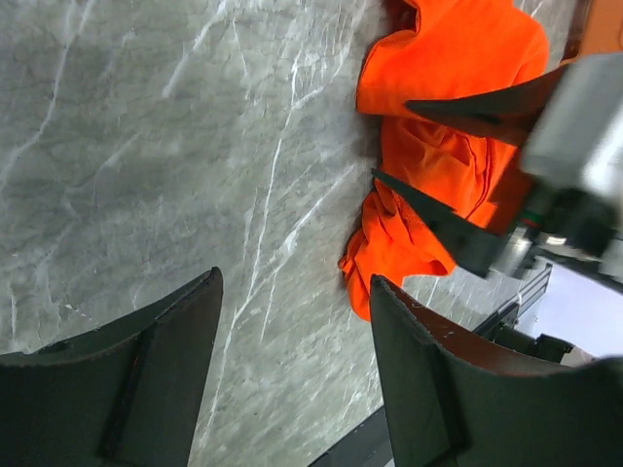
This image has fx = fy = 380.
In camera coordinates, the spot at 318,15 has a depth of twenty-four centimetres.
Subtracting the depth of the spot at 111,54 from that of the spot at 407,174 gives thirteen centimetres.
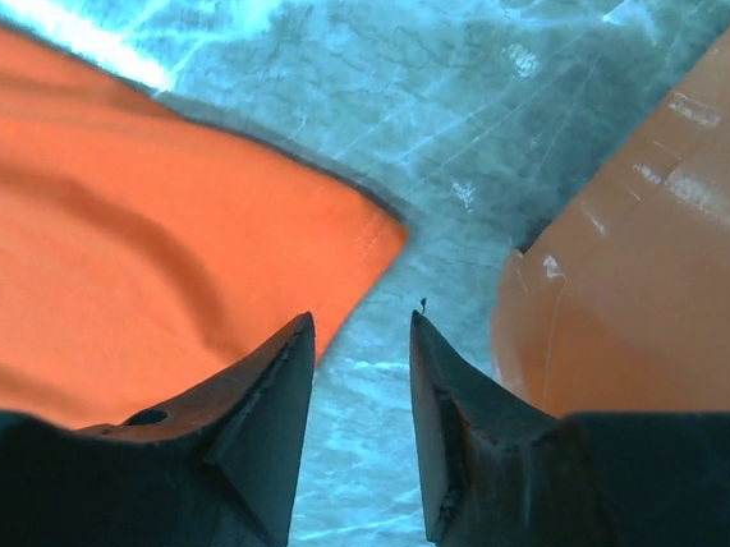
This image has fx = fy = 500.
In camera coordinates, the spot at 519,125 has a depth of twenty centimetres.
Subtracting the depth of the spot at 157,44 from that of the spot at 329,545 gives eighteen centimetres.
